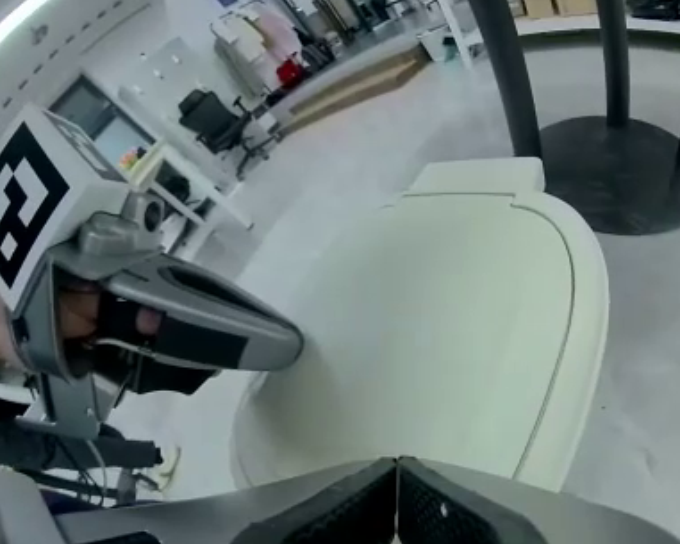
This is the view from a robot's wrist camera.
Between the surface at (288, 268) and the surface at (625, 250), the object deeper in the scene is the surface at (288, 268).
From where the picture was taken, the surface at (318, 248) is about 1.10 meters away.
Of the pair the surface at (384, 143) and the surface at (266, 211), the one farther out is the surface at (266, 211).
